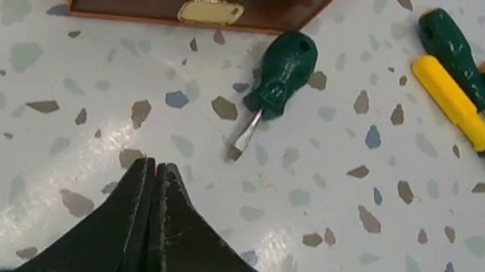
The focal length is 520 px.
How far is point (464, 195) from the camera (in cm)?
37.4
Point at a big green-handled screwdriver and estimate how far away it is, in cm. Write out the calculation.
Position in the image: (290, 56)
Edge pixels: (231, 157), (305, 35)
Size in pixels = √((305 - 231)² + (157 - 35)²) = 143 px
True size ≈ 9.2 cm
Distance = focal length · true size / size in pixels = 520 · 9.2 / 143 = 33.5 cm
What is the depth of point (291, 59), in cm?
33.1
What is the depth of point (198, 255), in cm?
8.1
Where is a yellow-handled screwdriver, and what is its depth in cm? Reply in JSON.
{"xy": [426, 68], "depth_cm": 39.4}
